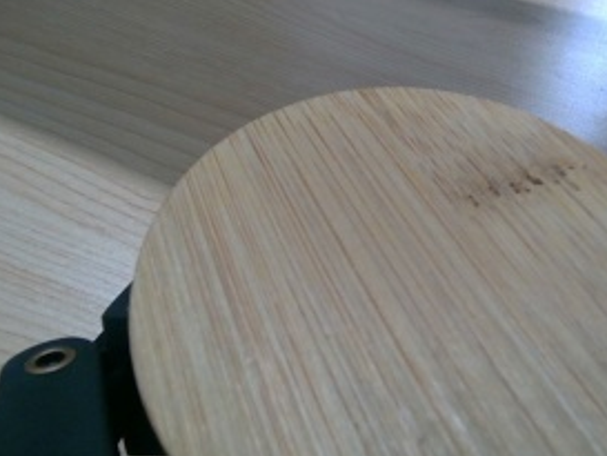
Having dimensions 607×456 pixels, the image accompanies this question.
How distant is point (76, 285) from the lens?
6.20 inches

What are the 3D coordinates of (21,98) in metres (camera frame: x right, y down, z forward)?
(-0.122, -0.056, 0.222)

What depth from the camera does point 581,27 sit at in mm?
255

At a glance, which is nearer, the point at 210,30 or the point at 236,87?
the point at 236,87

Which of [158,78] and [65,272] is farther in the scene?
[158,78]

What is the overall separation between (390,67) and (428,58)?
0.85 inches

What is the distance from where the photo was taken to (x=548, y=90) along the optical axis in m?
0.218

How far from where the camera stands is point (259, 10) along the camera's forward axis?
27.0 centimetres

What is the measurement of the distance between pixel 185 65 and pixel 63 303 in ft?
0.429

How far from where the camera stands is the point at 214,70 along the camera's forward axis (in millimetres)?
234

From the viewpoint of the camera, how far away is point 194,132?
20.4 cm

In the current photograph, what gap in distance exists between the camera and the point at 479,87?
22.0cm

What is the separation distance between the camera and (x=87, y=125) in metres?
0.209

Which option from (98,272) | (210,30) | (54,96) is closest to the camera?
(98,272)

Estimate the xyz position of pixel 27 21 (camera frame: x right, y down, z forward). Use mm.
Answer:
(-143, -108, 266)

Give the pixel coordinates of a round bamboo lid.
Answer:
[428,292]

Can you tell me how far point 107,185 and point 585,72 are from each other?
0.226m

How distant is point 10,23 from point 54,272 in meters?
0.176
